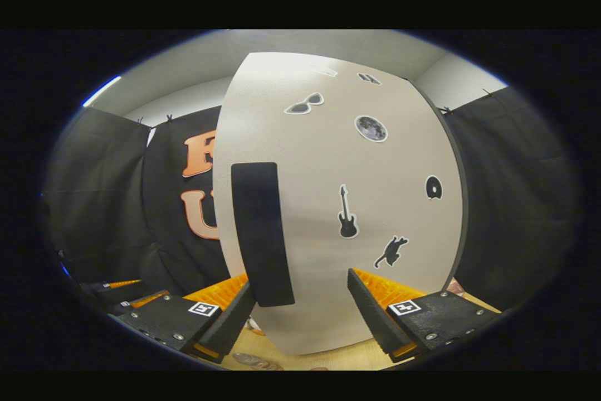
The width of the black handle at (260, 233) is 0.033 meters.
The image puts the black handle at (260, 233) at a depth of 0.116 meters.
